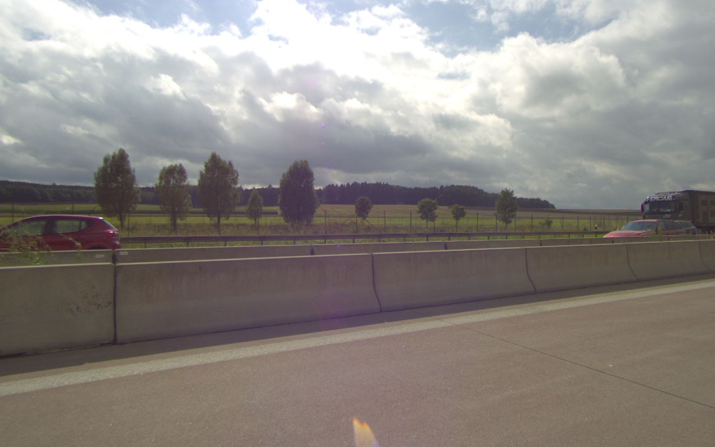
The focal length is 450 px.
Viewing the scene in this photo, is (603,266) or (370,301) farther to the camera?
(603,266)

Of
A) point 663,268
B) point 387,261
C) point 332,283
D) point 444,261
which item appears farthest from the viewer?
point 663,268

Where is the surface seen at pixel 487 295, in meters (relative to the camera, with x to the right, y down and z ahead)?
(2.20, 1.18, 7.91)

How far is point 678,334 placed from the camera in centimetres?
584

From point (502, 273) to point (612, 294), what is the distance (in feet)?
6.17

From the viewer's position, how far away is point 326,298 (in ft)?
20.7

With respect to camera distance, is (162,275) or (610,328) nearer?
(162,275)

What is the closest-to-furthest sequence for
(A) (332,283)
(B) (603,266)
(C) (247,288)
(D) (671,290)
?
(C) (247,288) < (A) (332,283) < (D) (671,290) < (B) (603,266)

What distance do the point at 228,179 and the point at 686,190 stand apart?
5772 cm

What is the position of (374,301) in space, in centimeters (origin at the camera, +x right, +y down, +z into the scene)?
(24, 109, 671)

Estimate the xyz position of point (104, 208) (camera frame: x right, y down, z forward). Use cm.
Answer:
(-3543, -201, 6168)

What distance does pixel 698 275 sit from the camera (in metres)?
11.1

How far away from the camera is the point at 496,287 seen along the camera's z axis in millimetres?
8157

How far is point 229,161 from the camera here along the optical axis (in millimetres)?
71194

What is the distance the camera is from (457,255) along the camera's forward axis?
308 inches

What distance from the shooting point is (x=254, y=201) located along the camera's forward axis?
7405 centimetres

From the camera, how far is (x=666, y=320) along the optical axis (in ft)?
21.4

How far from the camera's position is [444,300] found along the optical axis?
7.37 meters

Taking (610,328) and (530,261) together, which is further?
(530,261)

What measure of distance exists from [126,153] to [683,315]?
69579 millimetres

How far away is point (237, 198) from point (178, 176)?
9376mm

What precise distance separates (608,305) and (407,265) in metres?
3.20

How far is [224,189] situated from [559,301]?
215ft
